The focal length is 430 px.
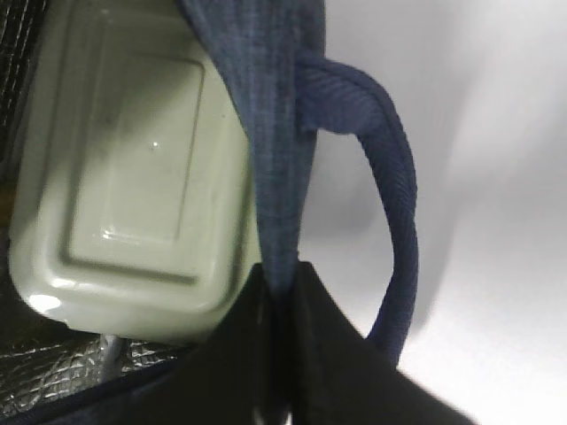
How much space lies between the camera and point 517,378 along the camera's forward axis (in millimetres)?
193

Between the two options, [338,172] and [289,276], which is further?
[338,172]

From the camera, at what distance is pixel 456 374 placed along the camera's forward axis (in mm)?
204

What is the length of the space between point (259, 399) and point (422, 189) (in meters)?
0.171

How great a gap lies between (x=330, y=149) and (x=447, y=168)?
0.190 feet

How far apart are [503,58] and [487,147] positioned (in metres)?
0.041

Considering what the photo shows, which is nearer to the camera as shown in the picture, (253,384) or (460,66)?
(253,384)

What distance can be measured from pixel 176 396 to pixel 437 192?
0.577 feet

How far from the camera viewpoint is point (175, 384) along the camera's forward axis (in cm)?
6.7

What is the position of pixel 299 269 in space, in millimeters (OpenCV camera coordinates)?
(4, 18, 108)

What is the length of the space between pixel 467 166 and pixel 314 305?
5.69 inches

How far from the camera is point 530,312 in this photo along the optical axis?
0.631ft

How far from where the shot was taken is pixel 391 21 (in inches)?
8.88

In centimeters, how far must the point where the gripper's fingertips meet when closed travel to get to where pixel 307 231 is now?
11.0

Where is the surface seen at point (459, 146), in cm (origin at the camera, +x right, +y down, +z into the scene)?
(8.3, -2.4, 20.8)

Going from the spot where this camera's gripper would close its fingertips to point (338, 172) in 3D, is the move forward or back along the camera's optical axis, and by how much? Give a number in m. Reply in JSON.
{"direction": "forward", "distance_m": 0.104}

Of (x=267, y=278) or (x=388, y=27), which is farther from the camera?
(x=388, y=27)

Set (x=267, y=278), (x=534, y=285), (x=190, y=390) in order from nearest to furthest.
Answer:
(x=190, y=390), (x=267, y=278), (x=534, y=285)

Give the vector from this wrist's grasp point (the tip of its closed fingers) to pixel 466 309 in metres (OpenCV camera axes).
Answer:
(0.085, 0.027, 0.083)

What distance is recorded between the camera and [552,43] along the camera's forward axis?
19.2cm

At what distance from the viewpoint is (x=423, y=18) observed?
21.8 cm

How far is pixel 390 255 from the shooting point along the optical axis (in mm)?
214

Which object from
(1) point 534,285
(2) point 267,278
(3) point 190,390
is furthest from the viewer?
(1) point 534,285

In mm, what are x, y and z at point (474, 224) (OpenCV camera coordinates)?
(88, 13, 204)

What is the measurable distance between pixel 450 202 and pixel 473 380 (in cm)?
8.2

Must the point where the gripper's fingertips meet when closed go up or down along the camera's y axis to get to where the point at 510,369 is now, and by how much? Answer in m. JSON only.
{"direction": "down", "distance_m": 0.052}

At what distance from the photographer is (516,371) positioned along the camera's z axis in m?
0.194
